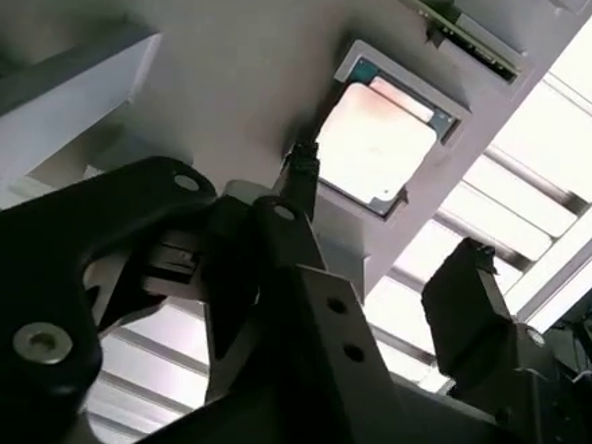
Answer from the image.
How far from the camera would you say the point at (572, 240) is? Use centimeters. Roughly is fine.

Depth: 26 centimeters.

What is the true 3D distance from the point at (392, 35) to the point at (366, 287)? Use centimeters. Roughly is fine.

Estimated: 12 centimeters.

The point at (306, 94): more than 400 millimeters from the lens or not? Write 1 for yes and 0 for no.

0

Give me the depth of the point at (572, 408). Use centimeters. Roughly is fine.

Close to 9 centimeters.

